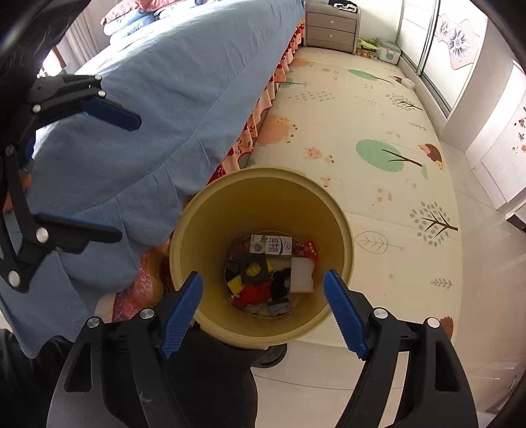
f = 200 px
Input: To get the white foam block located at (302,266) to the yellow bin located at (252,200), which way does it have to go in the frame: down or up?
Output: up
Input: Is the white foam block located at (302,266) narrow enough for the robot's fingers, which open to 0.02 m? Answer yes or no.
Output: no
